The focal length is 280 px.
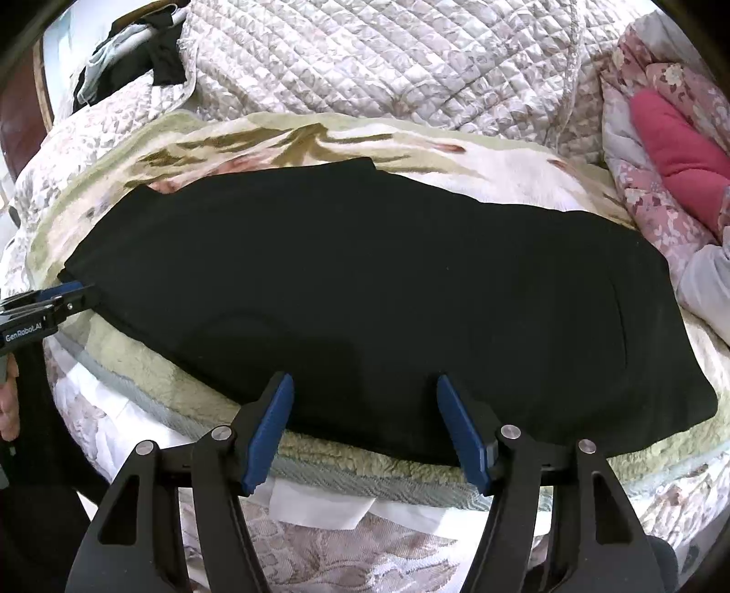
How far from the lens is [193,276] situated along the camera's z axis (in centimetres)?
16.1

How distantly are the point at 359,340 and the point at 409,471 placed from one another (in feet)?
0.21

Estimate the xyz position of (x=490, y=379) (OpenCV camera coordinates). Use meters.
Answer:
(0.057, 0.033, 0.114)

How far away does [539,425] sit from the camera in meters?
0.10

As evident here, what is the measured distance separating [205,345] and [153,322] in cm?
5.1

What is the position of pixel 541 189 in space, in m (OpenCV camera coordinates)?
(0.186, -0.122, 0.232)

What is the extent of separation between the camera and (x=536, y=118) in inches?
12.79

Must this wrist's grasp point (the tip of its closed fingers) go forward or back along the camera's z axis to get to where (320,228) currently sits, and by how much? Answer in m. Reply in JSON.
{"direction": "forward", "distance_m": 0.055}

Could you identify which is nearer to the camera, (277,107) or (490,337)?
(490,337)

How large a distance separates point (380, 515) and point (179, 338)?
0.457 ft

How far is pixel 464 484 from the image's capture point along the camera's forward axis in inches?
3.89

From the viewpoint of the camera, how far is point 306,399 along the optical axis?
11.5cm

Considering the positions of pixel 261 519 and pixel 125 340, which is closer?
pixel 261 519

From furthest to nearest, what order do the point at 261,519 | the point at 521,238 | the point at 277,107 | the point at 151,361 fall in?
the point at 277,107 > the point at 521,238 > the point at 151,361 > the point at 261,519

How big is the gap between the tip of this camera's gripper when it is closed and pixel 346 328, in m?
0.03

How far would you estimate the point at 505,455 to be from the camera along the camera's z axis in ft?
0.21

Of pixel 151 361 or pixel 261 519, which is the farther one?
pixel 151 361

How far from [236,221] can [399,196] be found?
129 millimetres

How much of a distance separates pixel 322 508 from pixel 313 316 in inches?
3.67

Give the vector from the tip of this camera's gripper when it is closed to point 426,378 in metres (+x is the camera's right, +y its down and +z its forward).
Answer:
(0.027, -0.004, -0.011)

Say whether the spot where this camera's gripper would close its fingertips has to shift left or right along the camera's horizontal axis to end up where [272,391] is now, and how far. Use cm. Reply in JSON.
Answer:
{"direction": "left", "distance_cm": 3.4}

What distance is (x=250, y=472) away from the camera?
0.06m

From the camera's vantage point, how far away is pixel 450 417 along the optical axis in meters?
0.09

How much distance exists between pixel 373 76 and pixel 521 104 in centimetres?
25.2

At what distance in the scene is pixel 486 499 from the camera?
0.10 m

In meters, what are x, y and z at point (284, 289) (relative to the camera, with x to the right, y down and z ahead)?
(-0.043, -0.009, 0.150)

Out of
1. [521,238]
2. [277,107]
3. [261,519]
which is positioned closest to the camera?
[261,519]
